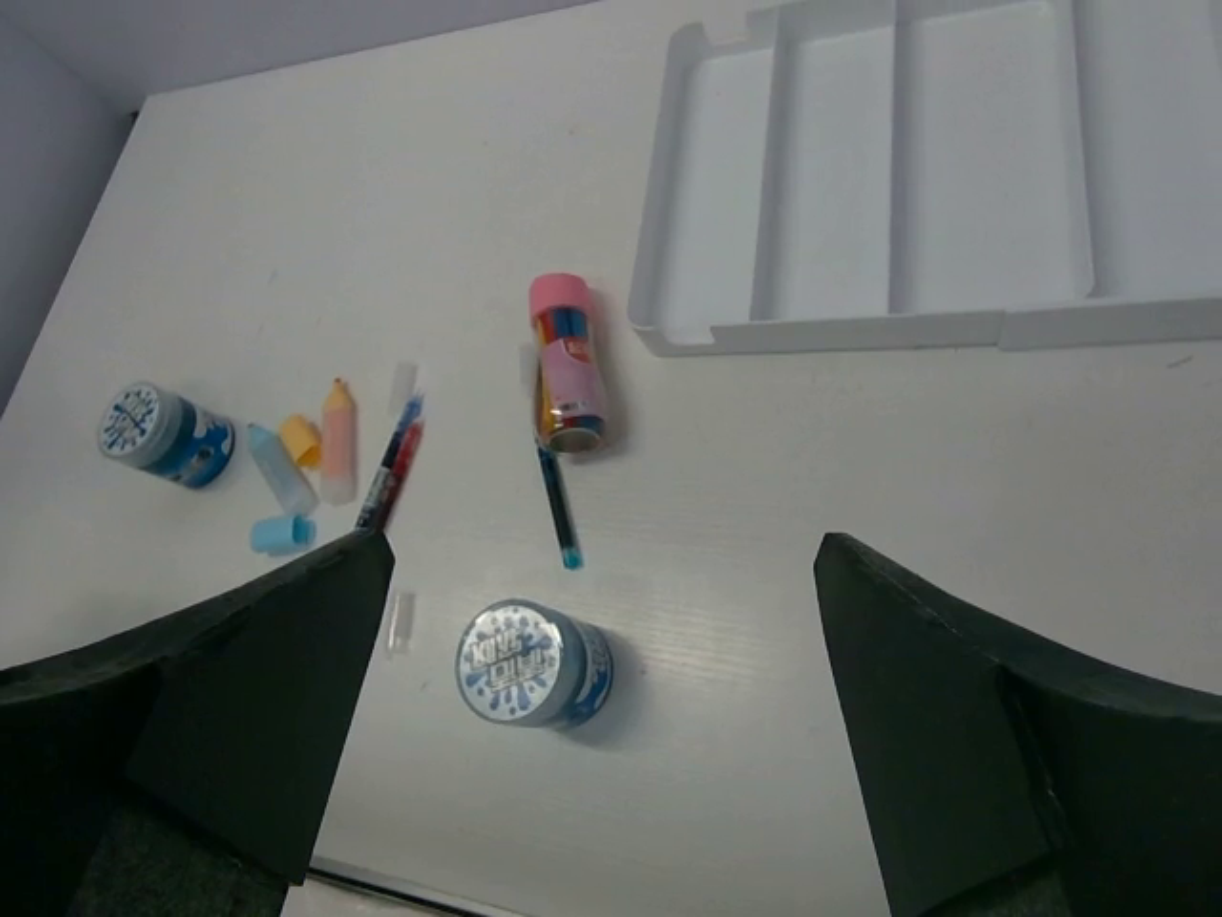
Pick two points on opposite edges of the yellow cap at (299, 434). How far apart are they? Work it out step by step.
Actual span ≈ 4.5 cm
Endpoints: (290, 416), (315, 466)
Span in the image = sqrt((315 - 290)^2 + (466 - 416)^2) = 56 px
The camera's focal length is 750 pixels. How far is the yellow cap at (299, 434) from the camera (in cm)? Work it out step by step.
Distance = focal length * actual span / span in the image = 750 * 4.5 / 56 = 60.3 cm
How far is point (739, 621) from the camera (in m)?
0.425
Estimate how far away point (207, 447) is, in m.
0.583
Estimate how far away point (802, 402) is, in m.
0.458
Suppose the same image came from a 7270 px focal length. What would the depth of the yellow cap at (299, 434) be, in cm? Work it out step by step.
Distance = focal length * actual span / span in the image = 7270 * 4.5 / 56 = 584.2 cm
